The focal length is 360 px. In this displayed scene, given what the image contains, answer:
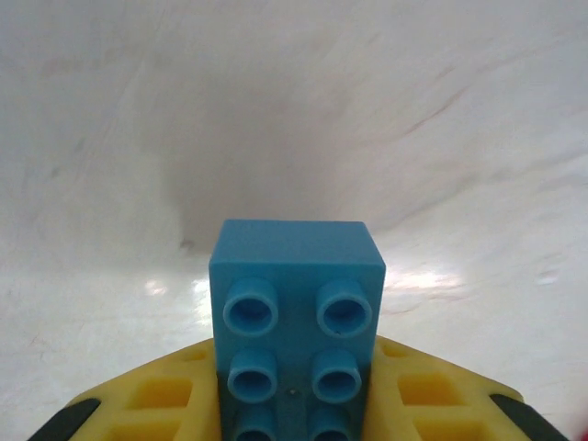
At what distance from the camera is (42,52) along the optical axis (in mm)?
99

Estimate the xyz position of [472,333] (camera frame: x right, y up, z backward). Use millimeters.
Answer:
(73, -45, -143)

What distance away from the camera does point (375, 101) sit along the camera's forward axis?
0.112 meters

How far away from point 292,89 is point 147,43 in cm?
4.3

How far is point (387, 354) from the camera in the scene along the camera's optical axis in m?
0.080

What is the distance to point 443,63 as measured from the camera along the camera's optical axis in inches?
4.35

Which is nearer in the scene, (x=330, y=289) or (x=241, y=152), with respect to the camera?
(x=330, y=289)

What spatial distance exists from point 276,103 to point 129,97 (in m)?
0.043

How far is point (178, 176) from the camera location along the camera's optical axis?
4.45 inches

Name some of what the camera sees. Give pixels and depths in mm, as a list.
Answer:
- blue brick [296,313]: 66 mm

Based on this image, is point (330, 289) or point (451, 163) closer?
point (330, 289)

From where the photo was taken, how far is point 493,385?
64 millimetres

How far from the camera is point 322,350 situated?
0.070m

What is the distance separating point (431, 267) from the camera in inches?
5.19

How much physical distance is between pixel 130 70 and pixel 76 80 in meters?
0.015

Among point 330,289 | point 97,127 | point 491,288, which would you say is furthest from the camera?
point 491,288

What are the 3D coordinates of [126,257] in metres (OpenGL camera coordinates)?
(-0.054, -0.012, -0.119)

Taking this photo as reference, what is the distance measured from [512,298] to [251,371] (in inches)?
4.62
